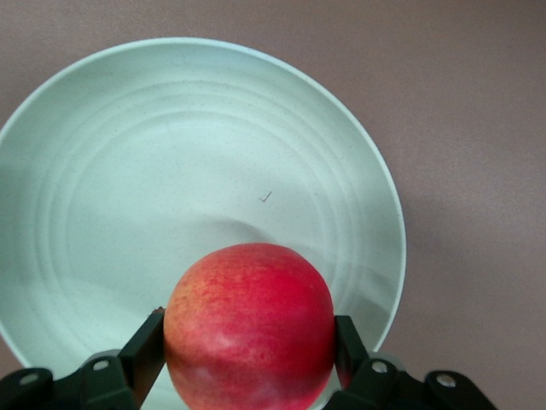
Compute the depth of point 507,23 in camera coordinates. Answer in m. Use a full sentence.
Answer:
From the lens, point 507,23 is about 0.175 m away.
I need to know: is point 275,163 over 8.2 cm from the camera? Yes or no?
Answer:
yes
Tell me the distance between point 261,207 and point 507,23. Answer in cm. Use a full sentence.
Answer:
distance from point 261,207 to point 507,23 is roughly 16.5 cm
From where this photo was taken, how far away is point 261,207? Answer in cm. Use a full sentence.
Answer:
The camera sees point 261,207 at a depth of 18.9 cm.
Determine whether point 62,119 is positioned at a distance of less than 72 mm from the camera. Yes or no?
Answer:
no
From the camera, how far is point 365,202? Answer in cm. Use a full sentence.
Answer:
Point 365,202 appears at a camera distance of 18.1 cm.
